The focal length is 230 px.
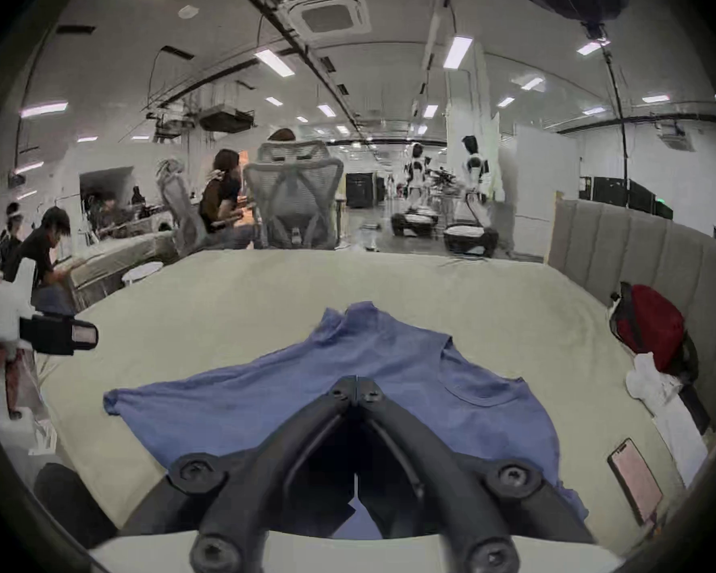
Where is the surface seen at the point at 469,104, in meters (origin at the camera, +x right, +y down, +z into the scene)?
(2.742, -4.427, 3.988)

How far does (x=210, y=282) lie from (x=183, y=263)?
0.482 metres

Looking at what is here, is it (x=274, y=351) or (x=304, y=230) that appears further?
(x=304, y=230)

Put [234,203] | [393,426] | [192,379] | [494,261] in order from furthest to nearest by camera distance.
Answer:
1. [234,203]
2. [494,261]
3. [192,379]
4. [393,426]

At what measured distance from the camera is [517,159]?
85.60 inches

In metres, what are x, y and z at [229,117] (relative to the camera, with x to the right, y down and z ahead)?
(-3.569, -4.609, 4.520)

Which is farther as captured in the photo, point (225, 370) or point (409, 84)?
point (409, 84)

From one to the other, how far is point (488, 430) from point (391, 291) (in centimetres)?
47.0

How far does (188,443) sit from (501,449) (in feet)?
1.357

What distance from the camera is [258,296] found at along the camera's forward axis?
2.109 ft

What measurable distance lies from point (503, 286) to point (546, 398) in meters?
0.485

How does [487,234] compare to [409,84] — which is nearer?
[487,234]

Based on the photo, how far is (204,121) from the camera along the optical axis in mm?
4320

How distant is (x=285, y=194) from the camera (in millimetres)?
1058

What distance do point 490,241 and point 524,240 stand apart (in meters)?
0.569

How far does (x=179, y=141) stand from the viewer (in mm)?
4560

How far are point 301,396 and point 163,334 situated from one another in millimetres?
425

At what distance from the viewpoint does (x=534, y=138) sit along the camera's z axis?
6.184 ft

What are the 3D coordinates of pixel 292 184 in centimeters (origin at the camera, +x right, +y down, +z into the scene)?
(-32.1, -49.0, 101.3)

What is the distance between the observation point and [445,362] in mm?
381

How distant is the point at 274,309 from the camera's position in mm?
572

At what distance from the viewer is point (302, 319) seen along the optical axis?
530mm

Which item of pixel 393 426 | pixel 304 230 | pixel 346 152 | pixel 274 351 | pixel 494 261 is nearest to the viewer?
pixel 393 426
